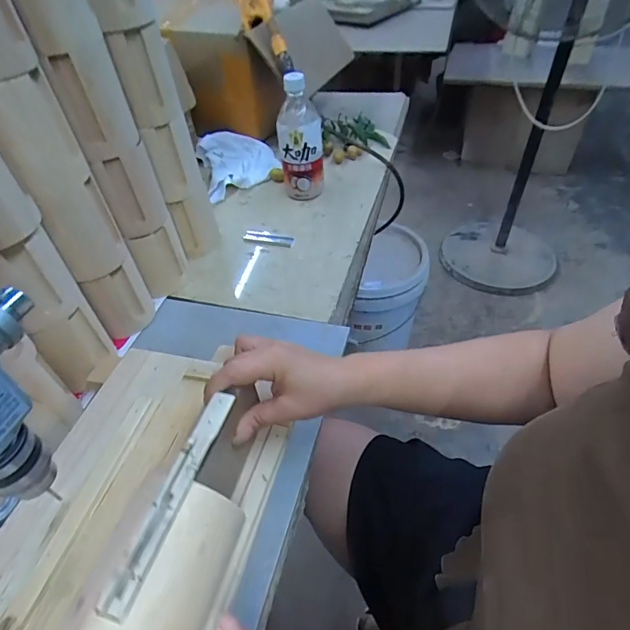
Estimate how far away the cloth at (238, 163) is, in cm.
78.5
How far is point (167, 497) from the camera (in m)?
0.28
